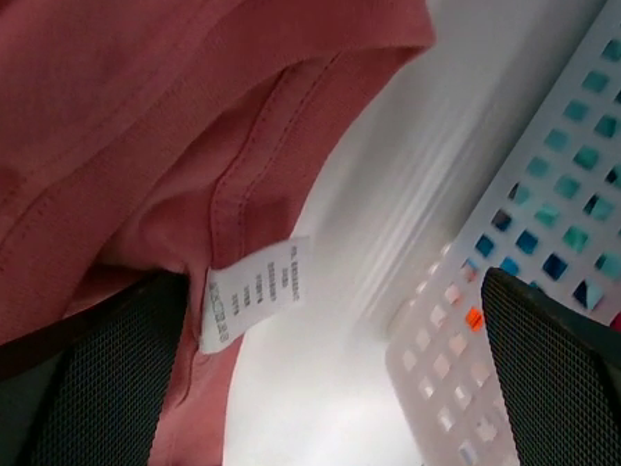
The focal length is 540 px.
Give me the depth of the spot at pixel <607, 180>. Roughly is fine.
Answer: 6 inches
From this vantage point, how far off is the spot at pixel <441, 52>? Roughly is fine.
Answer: 6 inches
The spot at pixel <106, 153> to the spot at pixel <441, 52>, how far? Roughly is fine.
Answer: 4 inches
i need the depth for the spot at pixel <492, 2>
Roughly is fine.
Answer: 6 inches
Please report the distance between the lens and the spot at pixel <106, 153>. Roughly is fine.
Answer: 4 inches
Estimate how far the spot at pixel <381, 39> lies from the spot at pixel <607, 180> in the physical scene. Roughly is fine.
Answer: 3 inches
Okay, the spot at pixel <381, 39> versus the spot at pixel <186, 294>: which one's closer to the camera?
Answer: The spot at pixel <381, 39>
